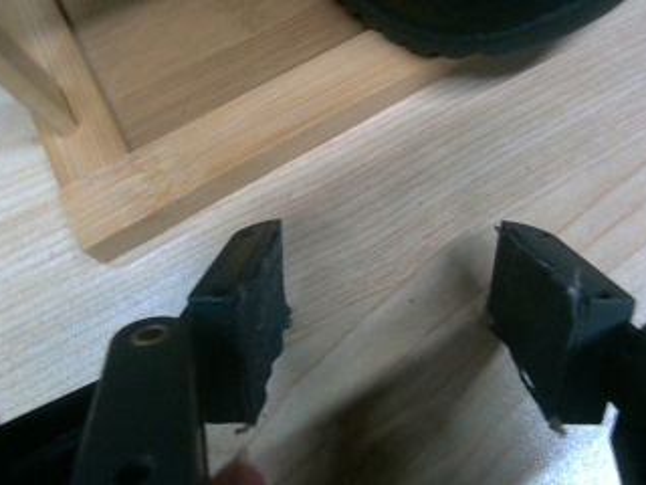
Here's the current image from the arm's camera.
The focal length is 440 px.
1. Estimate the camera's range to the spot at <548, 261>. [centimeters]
It's about 7.3 centimeters away.
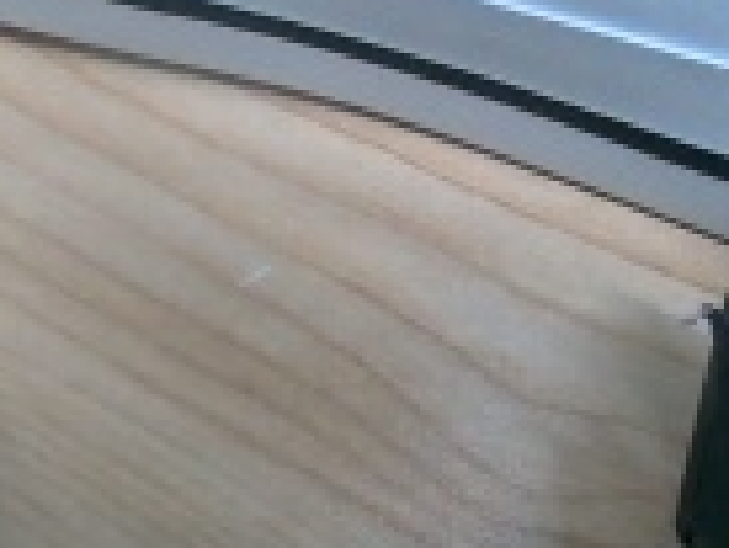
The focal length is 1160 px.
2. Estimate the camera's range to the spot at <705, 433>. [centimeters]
It's about 9.4 centimeters away.
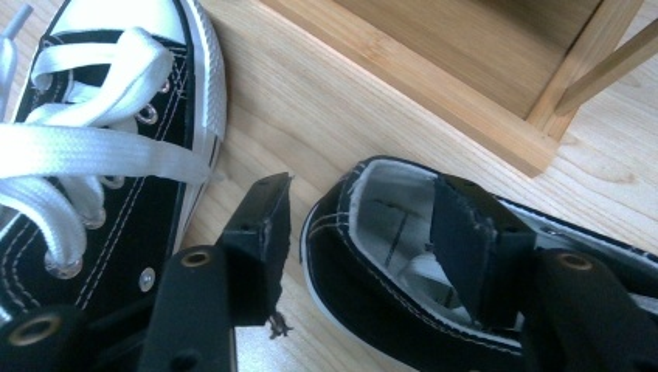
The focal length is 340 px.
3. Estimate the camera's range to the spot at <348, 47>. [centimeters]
It's about 19.1 centimeters away.
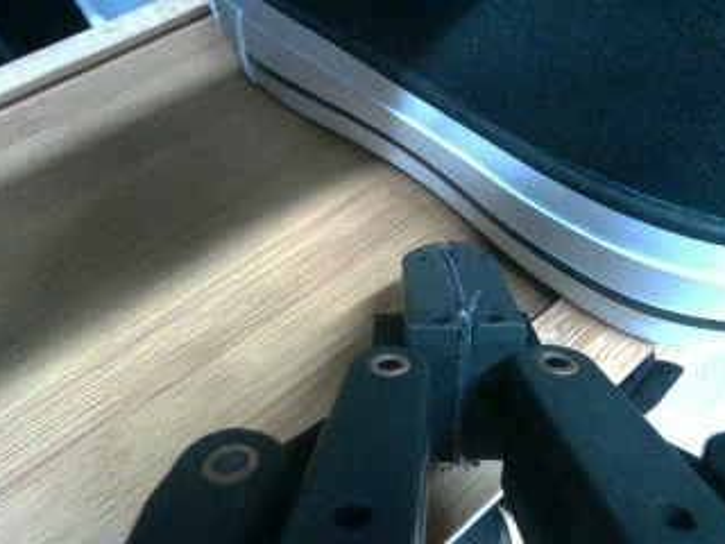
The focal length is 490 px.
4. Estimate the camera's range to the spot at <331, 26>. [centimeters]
It's about 13.1 centimeters away.
